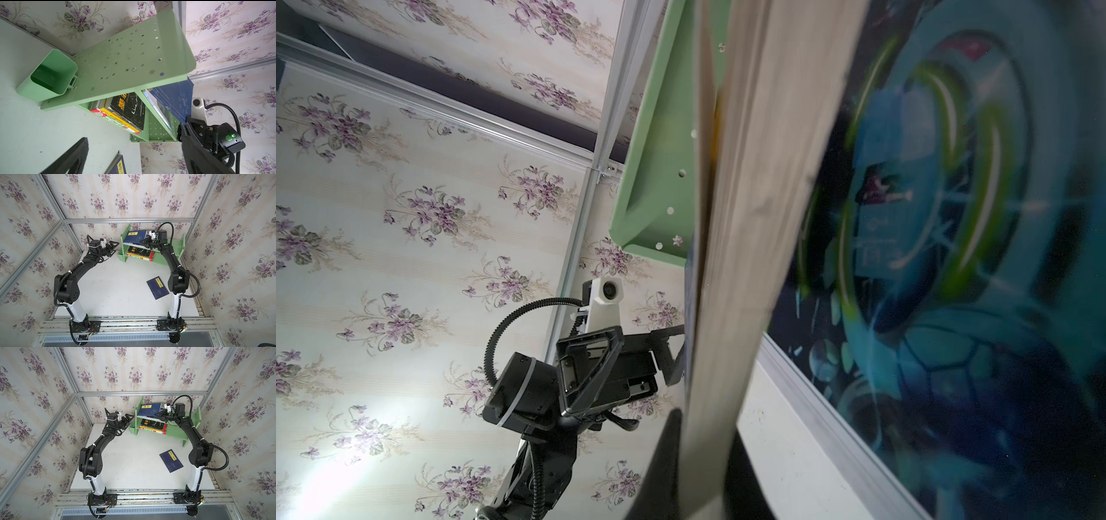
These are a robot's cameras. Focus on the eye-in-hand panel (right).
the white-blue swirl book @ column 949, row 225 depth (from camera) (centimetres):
8.4
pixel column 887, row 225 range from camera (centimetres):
10.1
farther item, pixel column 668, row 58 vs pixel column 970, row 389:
pixel column 668, row 58
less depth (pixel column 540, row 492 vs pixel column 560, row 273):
pixel column 540, row 492
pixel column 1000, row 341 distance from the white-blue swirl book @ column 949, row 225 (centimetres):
3.1
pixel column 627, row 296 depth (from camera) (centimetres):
80.2
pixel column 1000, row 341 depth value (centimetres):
7.0
